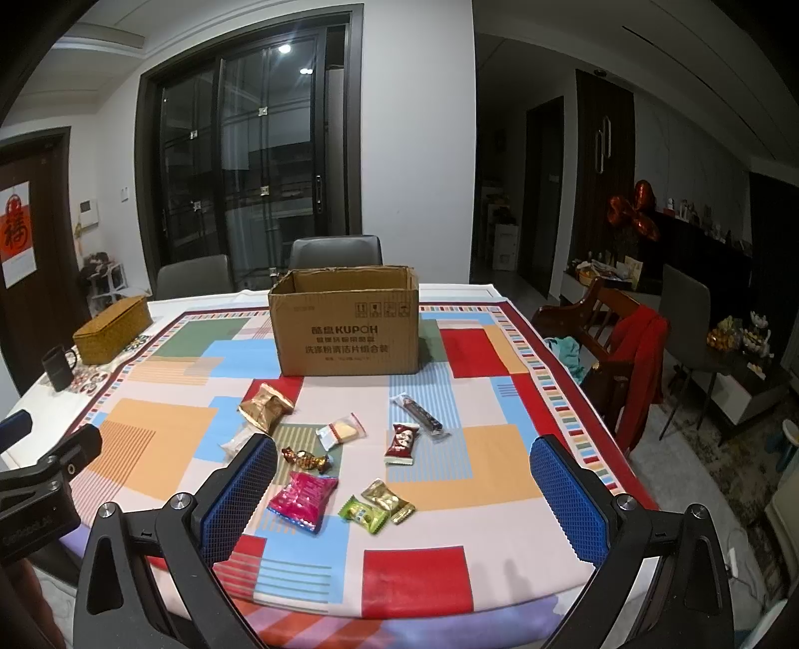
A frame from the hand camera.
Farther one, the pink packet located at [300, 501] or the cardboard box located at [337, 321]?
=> the cardboard box
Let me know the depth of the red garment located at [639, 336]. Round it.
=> 0.62 m
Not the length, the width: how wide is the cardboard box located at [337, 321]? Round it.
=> 0.23 m
